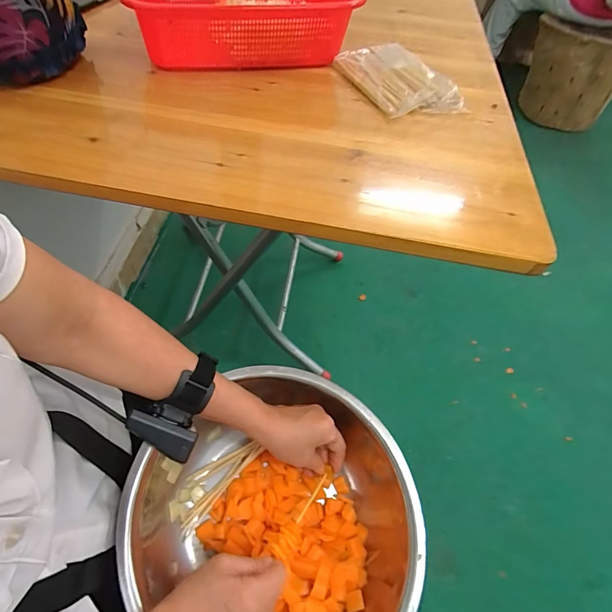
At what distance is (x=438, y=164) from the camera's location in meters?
0.440

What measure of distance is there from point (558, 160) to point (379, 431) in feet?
6.397

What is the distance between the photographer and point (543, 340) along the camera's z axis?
1.245 meters

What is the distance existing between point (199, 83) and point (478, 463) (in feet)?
3.460

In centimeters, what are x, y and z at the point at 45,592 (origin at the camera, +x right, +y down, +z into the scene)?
(-20.9, 22.8, 27.0)

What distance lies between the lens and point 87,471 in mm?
333

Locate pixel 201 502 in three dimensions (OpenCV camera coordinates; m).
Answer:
(-0.127, 0.233, 0.425)

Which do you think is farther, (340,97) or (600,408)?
(600,408)

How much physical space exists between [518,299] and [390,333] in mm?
487

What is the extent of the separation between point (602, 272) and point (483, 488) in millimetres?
976

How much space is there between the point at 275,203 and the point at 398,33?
1.665 ft

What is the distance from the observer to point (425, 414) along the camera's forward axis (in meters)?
1.067

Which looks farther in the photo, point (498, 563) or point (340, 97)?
point (498, 563)

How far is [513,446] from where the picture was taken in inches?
40.99

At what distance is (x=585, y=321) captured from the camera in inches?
51.11

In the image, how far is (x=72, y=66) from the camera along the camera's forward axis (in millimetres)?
469

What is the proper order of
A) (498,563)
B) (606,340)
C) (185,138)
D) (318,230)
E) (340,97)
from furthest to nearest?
(606,340)
(498,563)
(340,97)
(185,138)
(318,230)

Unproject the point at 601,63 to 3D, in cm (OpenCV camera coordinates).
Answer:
(119.8, -100.7, 166.8)

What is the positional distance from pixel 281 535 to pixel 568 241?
1652 millimetres

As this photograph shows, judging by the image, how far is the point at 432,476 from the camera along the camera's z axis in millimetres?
988

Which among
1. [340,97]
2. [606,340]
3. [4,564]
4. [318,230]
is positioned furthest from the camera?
[606,340]

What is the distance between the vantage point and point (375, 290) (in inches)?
48.28

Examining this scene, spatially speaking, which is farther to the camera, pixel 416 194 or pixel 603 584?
pixel 603 584
